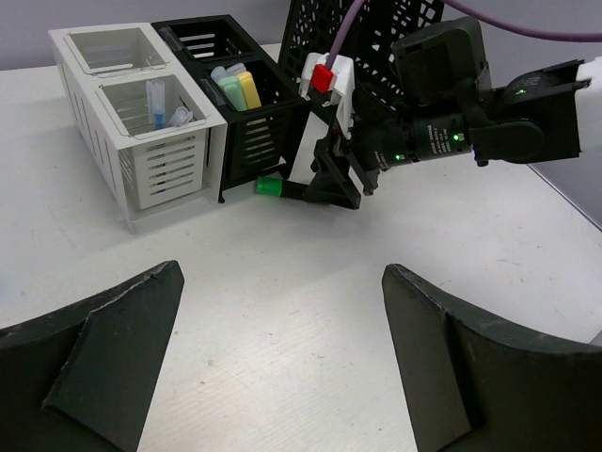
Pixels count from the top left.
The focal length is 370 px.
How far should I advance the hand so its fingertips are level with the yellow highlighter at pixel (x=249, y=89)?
29.9 cm

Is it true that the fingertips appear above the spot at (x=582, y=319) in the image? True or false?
true

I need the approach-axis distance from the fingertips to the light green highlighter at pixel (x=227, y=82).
28.4 cm

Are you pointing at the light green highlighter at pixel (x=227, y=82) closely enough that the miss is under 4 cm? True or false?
false

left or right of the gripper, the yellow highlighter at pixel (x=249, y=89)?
left

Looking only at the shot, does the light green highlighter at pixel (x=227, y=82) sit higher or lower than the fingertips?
higher

